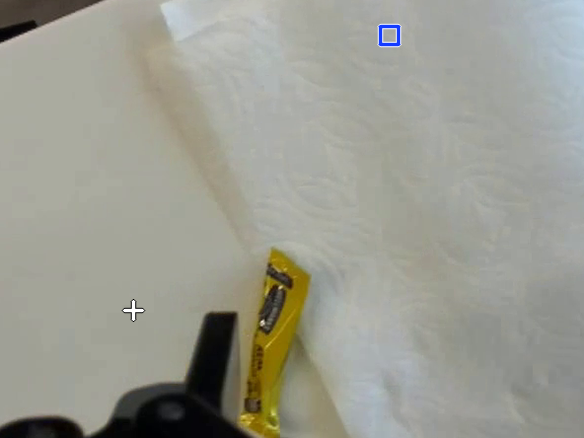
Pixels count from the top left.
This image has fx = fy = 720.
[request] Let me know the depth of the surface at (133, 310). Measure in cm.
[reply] 37.2 centimeters.
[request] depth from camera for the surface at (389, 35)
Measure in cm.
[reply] 30.4 centimeters.
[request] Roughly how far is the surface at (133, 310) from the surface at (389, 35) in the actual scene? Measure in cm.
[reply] 18.6 centimeters.
